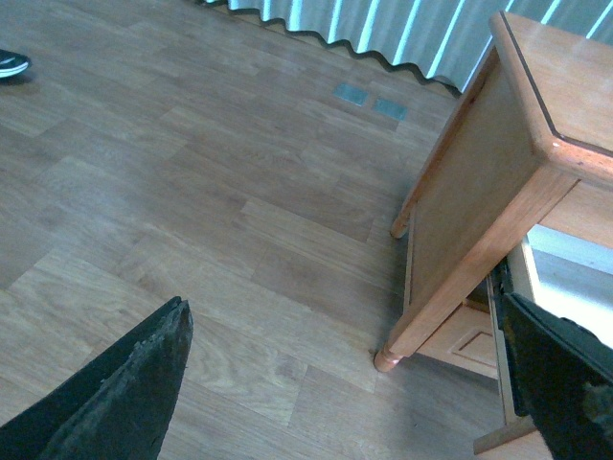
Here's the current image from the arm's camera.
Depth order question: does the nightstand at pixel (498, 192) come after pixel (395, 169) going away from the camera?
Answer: no
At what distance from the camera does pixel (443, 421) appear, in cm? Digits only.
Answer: 66.4
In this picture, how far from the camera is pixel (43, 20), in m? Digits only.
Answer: 1.318
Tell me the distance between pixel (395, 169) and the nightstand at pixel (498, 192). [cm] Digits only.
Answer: 79.8
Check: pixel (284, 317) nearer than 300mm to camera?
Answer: no
